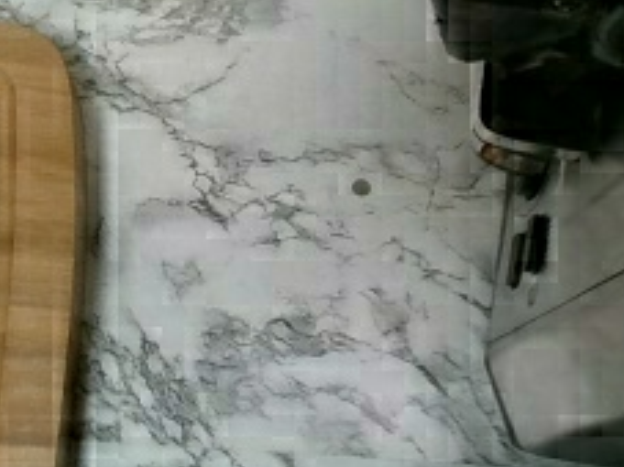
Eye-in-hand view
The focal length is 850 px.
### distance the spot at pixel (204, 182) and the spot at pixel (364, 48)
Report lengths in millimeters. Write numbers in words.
seventy-four millimetres

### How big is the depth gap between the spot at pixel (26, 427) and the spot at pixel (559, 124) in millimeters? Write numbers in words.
thirty-four millimetres

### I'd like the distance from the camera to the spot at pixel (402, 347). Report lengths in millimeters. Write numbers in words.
two hundred sixty-seven millimetres

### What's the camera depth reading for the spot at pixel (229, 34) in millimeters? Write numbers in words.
two hundred ninety-three millimetres

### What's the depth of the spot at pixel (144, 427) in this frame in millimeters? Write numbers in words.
two hundred fifty-three millimetres

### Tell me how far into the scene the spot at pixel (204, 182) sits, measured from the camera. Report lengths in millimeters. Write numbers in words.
two hundred seventy-seven millimetres

